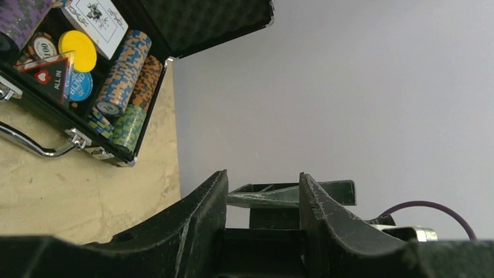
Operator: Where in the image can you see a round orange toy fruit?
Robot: I can't see the round orange toy fruit here.
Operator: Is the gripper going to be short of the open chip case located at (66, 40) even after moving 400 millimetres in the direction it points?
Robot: No.
